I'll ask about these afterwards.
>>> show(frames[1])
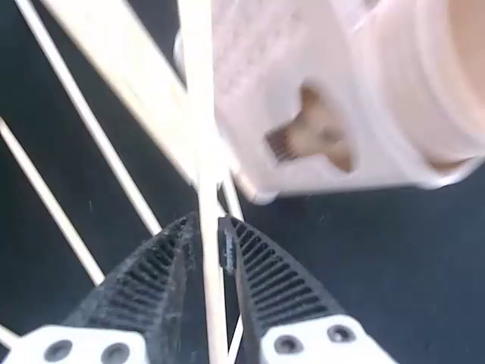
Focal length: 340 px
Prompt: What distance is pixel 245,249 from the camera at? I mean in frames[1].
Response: Pixel 245,249 sits 11.2 cm from the camera.

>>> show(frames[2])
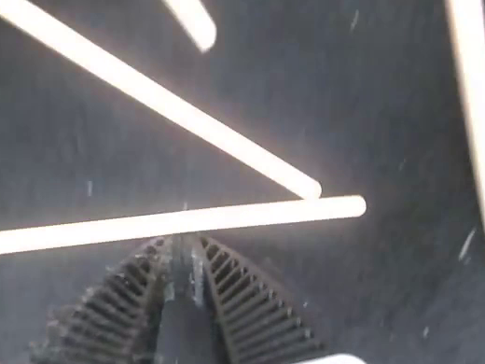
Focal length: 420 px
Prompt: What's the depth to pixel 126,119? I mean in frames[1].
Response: The scene depth at pixel 126,119 is 24.3 cm.

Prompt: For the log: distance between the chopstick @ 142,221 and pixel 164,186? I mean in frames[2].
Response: The distance separating the chopstick @ 142,221 and pixel 164,186 is roughly 1.2 cm.

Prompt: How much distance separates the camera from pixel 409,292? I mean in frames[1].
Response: Along the camera's viewing axis, pixel 409,292 is 32.5 cm out.

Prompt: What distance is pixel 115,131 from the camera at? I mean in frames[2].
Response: The scene depth at pixel 115,131 is 10.7 cm.

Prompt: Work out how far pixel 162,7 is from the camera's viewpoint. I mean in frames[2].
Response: The z-distance from the camera to pixel 162,7 is 10.1 cm.

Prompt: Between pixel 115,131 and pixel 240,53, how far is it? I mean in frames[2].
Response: Pixel 240,53 and pixel 115,131 sit about 3.8 cm from each other.

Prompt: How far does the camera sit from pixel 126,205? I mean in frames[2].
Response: Pixel 126,205 lies at roughly 11.4 cm from the camera.

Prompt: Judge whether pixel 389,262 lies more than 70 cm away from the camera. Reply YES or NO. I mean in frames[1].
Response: NO

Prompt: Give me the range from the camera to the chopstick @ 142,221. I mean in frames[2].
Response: The estimated depth of the chopstick @ 142,221 from the camera is 11.6 cm.

